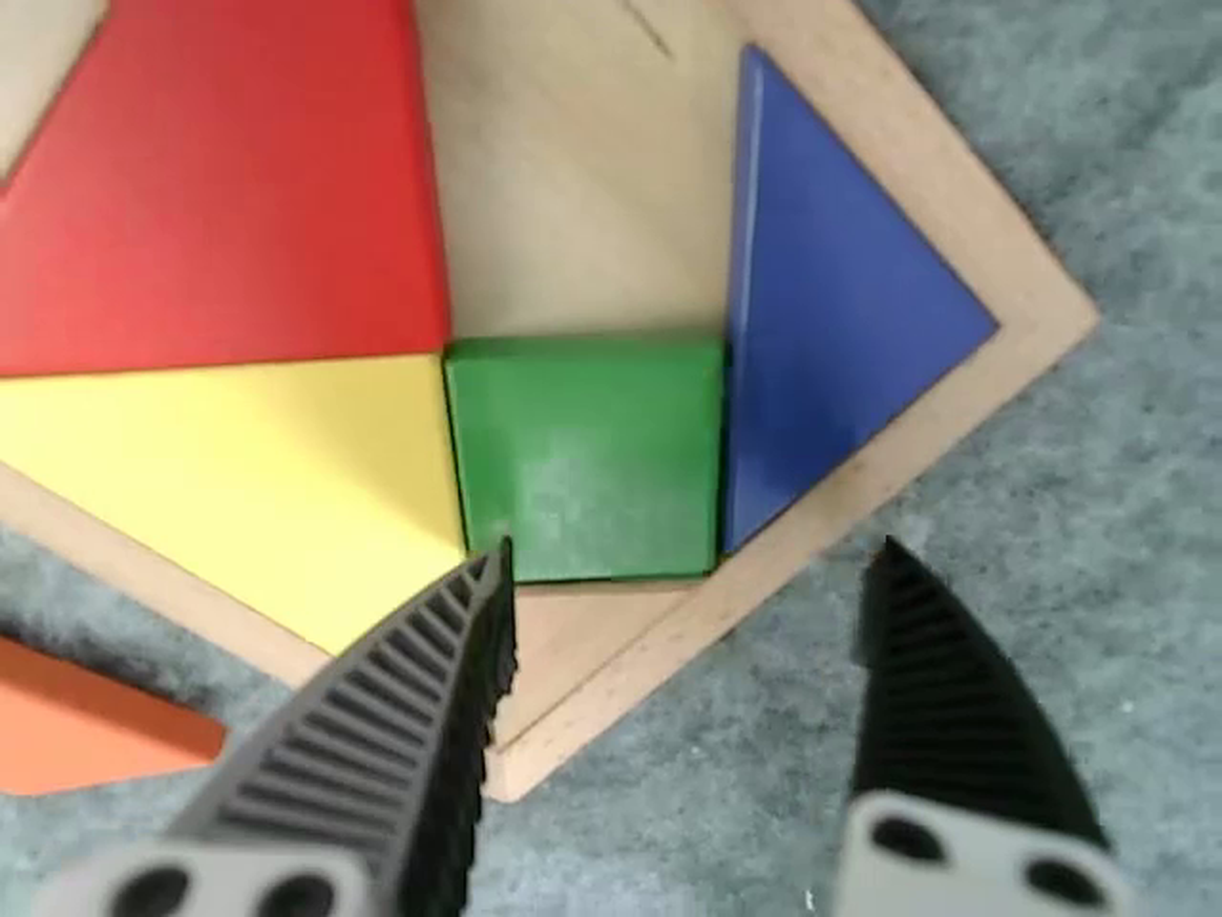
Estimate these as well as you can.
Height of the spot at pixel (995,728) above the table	5.5 centimeters
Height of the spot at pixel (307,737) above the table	5.0 centimeters
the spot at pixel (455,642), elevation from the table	3.6 centimeters
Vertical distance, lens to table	11.5 centimeters
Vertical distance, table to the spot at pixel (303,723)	4.8 centimeters
